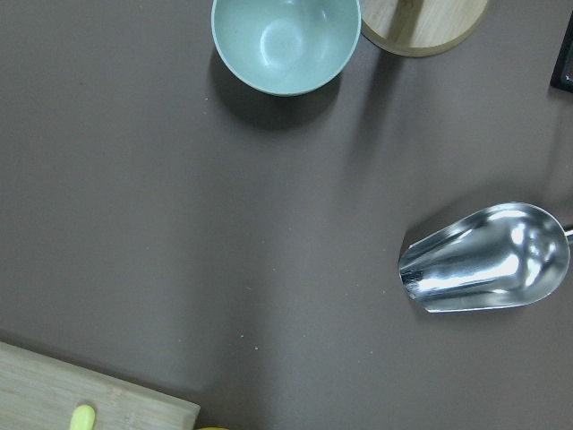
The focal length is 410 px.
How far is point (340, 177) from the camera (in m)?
0.425
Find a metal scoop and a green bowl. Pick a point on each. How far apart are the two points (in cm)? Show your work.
Metal scoop: at (502, 257), depth ≈ 39.4 cm
Green bowl: at (285, 47), depth ≈ 41.9 cm
Gap in the image plane ≈ 29.5 cm
Depth gap = 41.9 − 39.4 = 2.5 cm
Straight-line distance = √(gap in the image plane² + depth gap²) = √(29.5² + 2.5²) = 29.6 cm
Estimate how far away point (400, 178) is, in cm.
42.4
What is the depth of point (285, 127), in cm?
42.7
